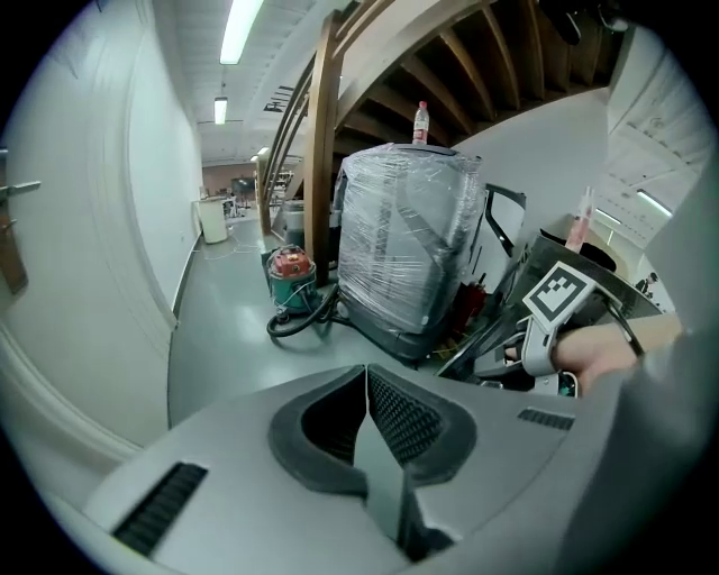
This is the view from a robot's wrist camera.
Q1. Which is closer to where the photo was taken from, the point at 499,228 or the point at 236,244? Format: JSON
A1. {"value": "point at 499,228"}

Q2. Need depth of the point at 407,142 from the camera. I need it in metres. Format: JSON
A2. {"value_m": 1.29}

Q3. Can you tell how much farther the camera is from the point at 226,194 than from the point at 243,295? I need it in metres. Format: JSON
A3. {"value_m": 3.21}

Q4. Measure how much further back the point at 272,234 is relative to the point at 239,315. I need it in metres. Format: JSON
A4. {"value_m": 1.60}

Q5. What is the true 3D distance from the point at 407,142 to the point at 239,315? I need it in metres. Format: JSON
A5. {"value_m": 2.08}

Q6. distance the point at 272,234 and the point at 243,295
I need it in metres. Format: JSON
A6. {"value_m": 1.80}

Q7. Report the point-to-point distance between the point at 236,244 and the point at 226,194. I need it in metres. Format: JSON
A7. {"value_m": 4.25}

